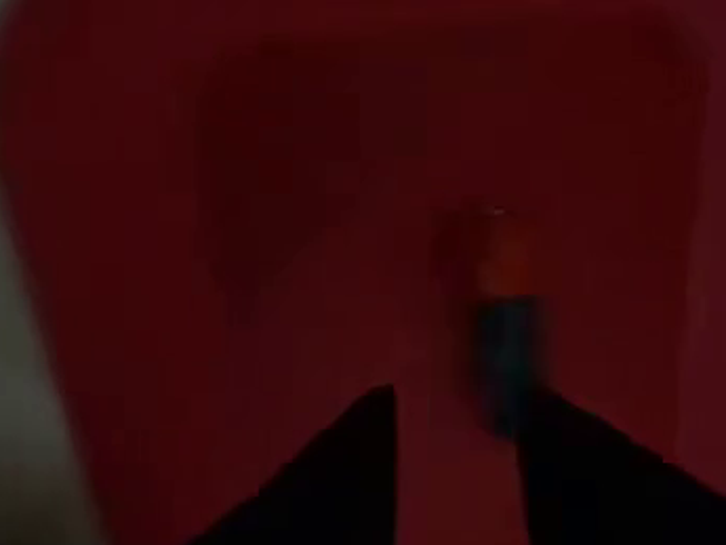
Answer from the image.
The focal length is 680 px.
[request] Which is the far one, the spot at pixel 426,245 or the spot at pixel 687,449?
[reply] the spot at pixel 687,449
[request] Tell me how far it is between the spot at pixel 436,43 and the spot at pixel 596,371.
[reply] 8.3 centimeters
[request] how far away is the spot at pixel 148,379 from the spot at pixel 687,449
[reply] 13.1 centimeters
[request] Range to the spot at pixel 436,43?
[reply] 13.3 centimeters
